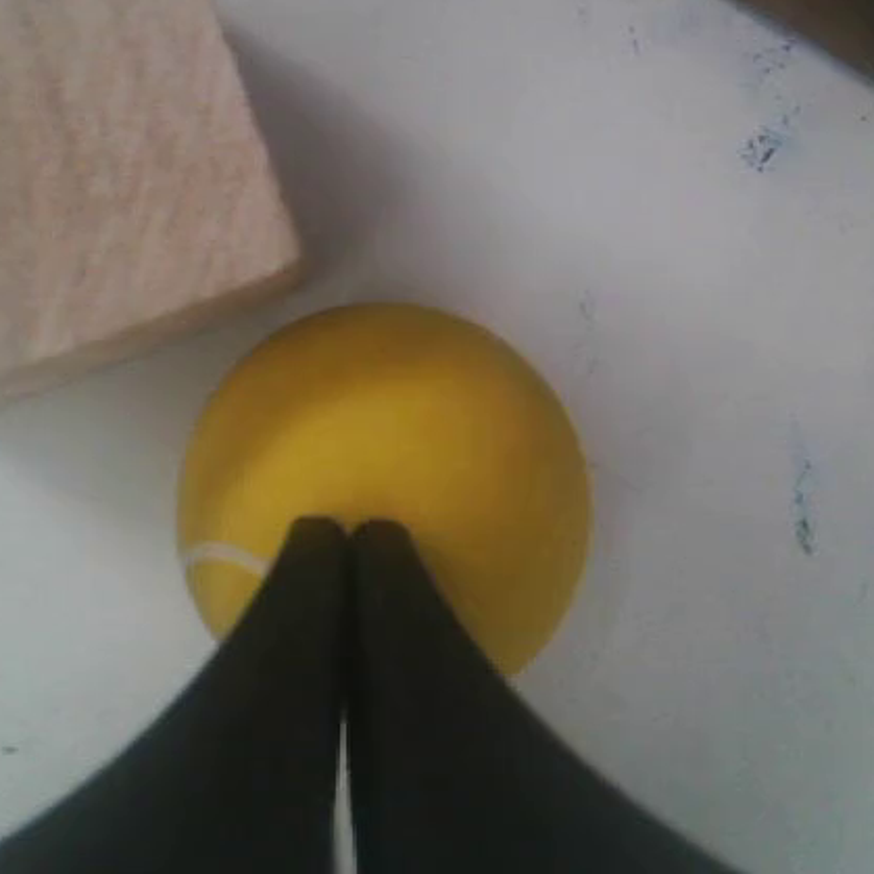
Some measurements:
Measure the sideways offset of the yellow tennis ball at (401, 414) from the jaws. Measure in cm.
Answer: Right by 0.7 cm.
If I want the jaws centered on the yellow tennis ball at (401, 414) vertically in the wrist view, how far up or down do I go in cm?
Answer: Up by 1.8 cm.
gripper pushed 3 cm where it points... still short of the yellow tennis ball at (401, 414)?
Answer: Nope.
